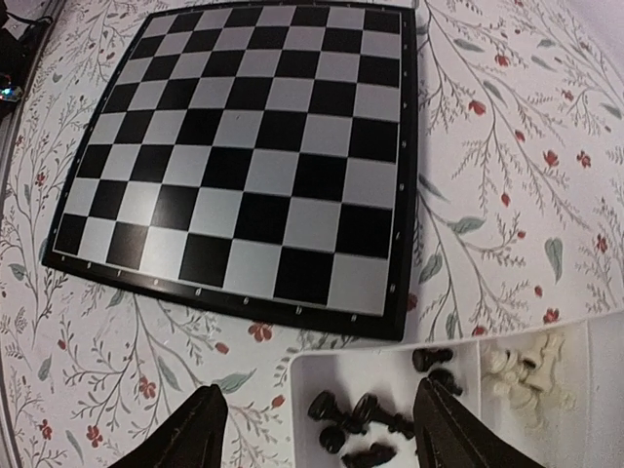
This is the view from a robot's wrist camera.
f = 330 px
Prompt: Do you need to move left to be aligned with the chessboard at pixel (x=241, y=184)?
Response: yep

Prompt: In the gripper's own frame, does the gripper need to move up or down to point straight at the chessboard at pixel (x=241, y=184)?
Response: up

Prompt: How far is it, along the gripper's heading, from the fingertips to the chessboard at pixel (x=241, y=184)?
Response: roughly 14.1 centimeters

